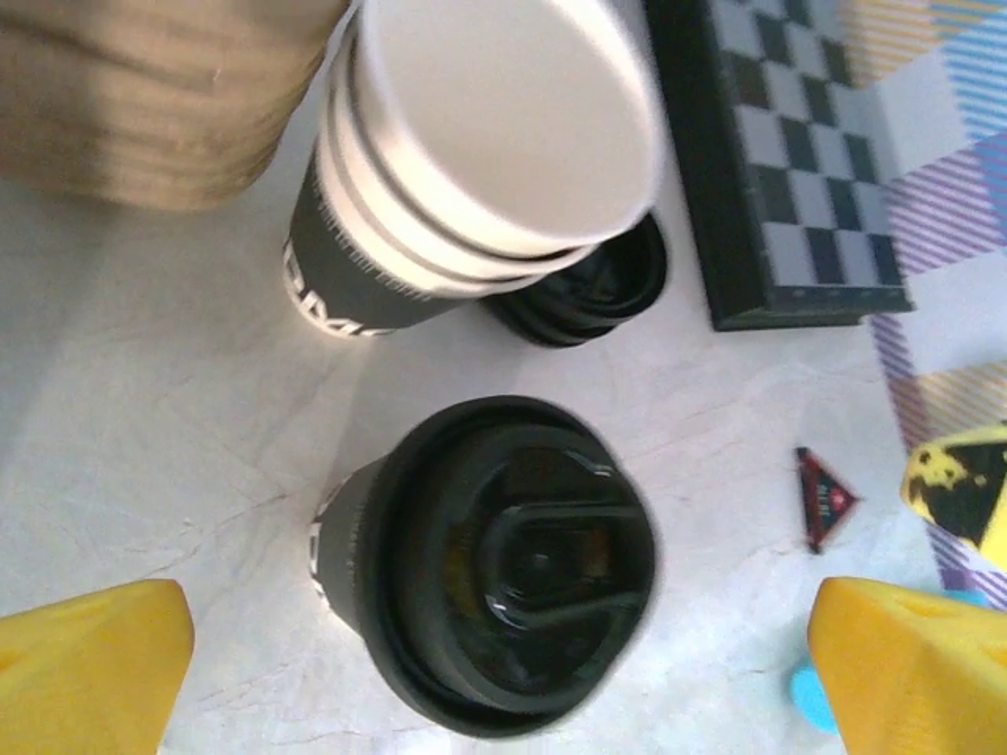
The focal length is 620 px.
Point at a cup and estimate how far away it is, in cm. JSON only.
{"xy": [483, 554], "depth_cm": 14.9}
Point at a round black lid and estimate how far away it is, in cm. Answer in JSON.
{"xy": [526, 565], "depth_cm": 15.7}
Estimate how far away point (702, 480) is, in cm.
36.7
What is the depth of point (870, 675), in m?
0.08
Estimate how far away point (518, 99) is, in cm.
16.5
